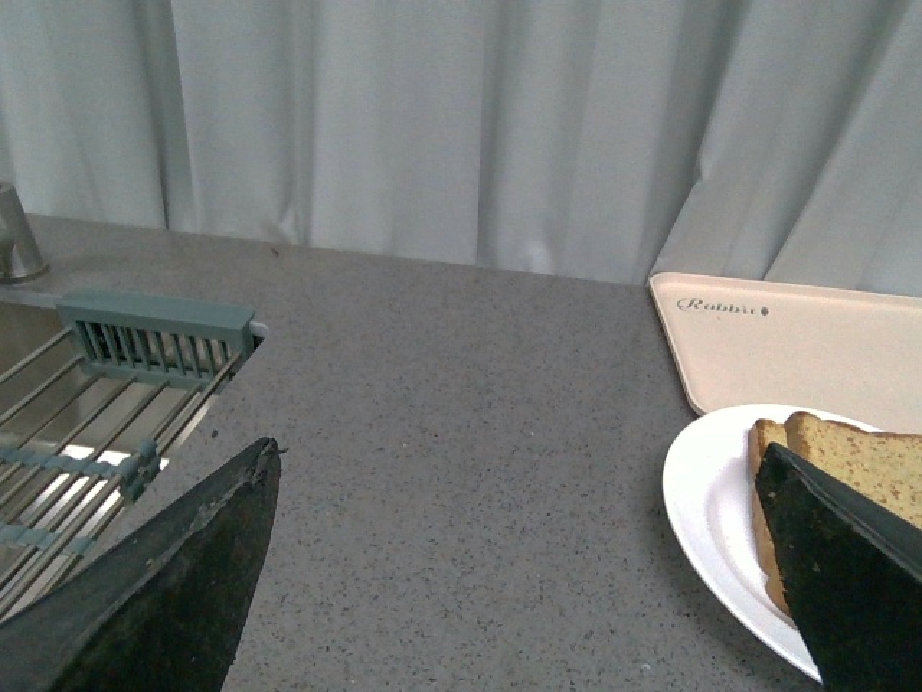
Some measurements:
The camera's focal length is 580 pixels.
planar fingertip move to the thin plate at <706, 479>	6 inches right, 8 inches down
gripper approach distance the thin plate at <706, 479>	8 inches
